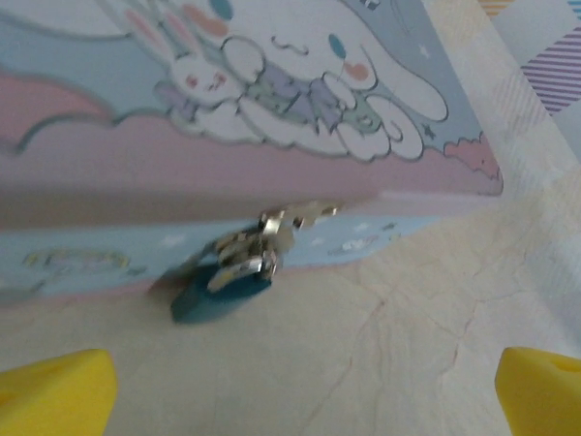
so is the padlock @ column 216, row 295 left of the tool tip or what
yes

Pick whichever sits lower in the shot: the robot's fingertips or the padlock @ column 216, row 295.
In the shot, the robot's fingertips appear lower than the padlock @ column 216, row 295.

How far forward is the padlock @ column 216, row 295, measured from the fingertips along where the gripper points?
I'd say 0.021 m.

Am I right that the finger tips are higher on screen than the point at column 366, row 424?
Yes.

